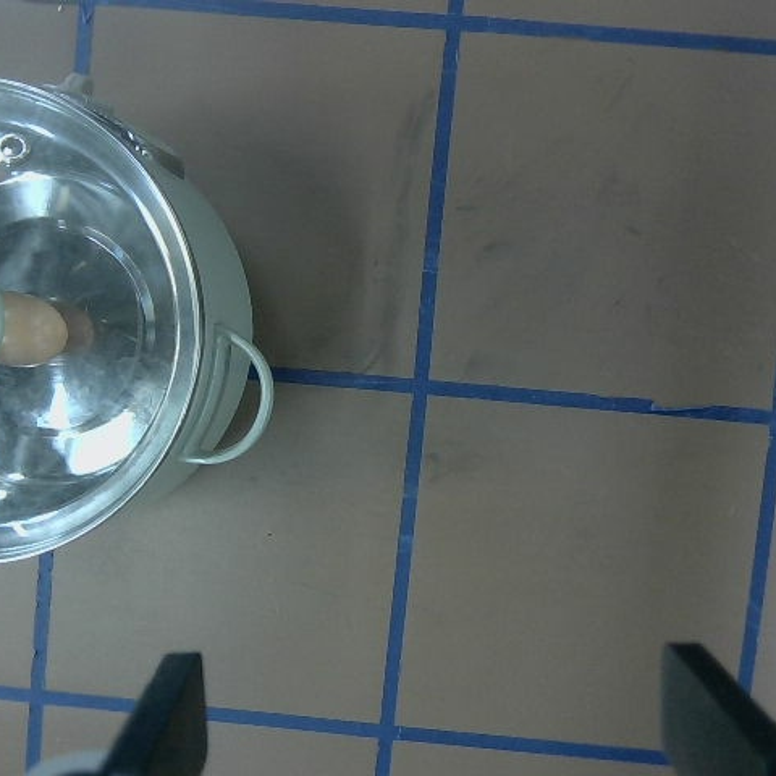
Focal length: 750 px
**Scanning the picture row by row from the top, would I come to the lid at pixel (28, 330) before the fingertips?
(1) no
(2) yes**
2

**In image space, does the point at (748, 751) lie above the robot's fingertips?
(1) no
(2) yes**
1

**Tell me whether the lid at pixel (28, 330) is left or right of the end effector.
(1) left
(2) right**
1

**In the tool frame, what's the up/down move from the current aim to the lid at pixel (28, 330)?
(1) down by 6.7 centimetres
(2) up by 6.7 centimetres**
2

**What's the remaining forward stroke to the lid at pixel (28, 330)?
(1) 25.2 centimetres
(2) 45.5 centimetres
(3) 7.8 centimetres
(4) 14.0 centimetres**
1

